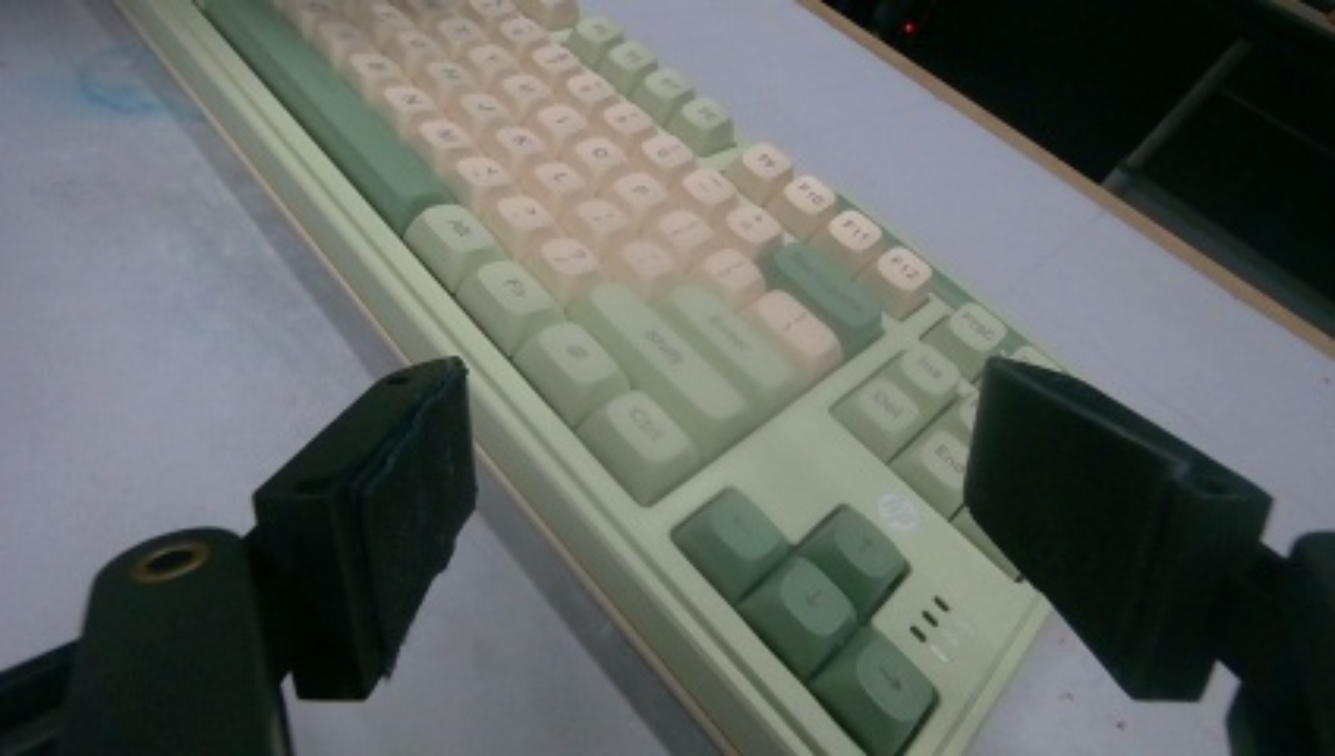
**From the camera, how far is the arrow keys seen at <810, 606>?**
5.1 inches

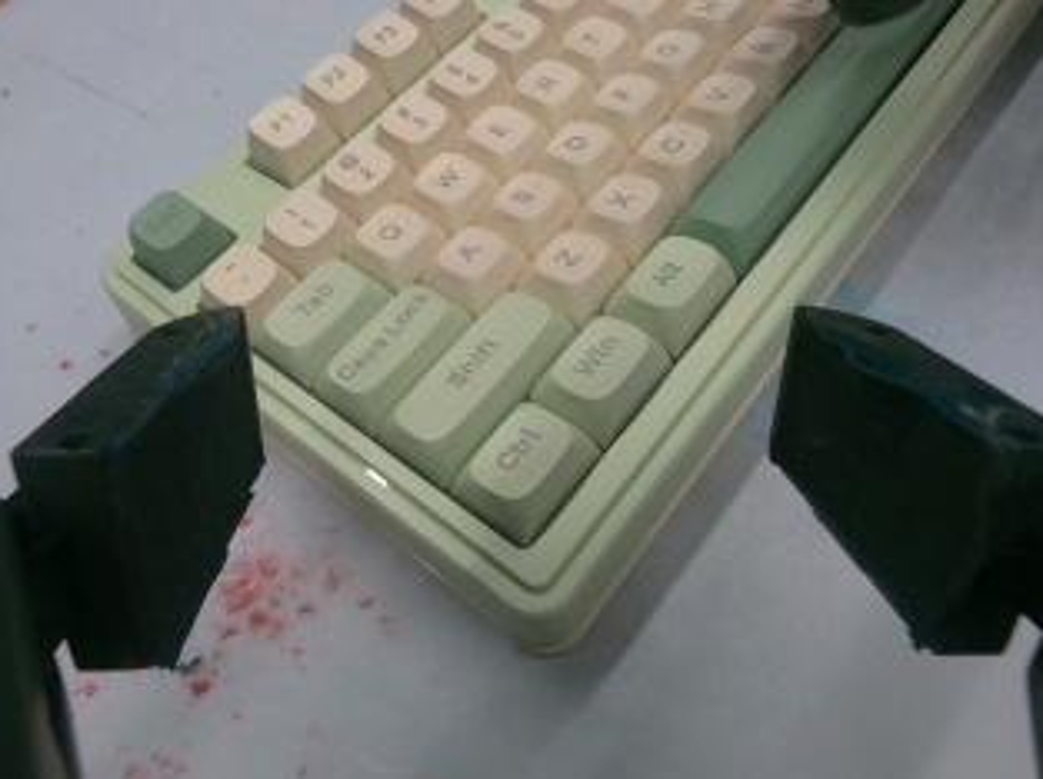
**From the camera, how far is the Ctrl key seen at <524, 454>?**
4.9 inches

